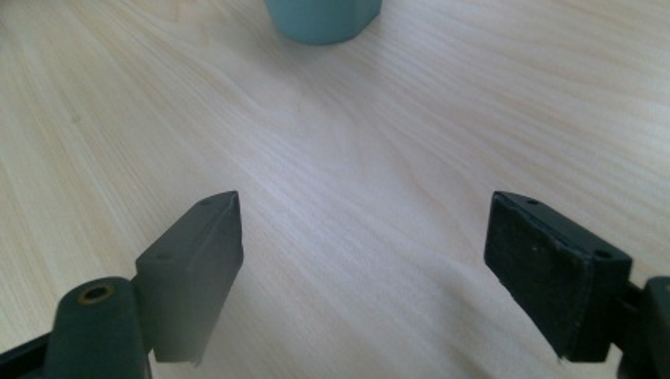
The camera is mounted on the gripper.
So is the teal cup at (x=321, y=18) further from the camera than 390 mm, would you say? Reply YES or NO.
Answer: NO
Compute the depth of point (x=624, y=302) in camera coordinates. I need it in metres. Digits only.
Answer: 0.064
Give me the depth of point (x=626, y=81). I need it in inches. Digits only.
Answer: 6.6
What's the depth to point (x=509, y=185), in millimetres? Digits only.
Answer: 148
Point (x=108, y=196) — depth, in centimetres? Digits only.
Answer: 16.7
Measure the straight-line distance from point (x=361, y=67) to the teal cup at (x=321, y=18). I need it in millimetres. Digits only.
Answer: 34
